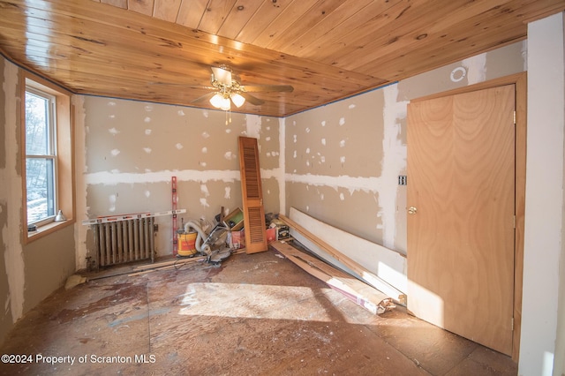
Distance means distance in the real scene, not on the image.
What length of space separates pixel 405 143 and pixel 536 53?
122 centimetres

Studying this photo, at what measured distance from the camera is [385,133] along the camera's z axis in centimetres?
294

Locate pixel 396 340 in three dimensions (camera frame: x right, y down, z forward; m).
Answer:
(0.96, 1.28, 2.11)

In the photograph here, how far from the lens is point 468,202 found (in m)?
2.08

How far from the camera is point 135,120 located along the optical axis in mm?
3707

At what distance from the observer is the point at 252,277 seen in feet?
10.7

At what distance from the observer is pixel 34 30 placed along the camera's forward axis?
1.74 metres

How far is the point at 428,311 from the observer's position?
2.35 metres

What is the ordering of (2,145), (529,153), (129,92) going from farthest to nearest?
1. (129,92)
2. (2,145)
3. (529,153)

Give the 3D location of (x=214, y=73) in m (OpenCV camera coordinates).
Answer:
(-0.63, -1.07, 2.34)

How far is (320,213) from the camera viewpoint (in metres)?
4.20

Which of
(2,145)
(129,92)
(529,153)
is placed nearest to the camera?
(529,153)

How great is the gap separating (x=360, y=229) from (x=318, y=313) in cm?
134

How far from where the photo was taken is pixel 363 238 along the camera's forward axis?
322 centimetres

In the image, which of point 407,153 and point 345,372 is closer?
point 345,372

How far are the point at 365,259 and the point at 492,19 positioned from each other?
97.4 inches

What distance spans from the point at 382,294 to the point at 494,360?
3.17 ft

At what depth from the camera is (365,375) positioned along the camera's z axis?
1.74m

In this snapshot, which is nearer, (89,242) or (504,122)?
(504,122)

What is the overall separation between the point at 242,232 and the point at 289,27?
131 inches

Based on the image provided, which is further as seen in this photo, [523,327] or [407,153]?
[407,153]

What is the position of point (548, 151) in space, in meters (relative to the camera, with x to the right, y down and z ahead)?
(1.64, -0.23, 1.55)

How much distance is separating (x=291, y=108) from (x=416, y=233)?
110 inches
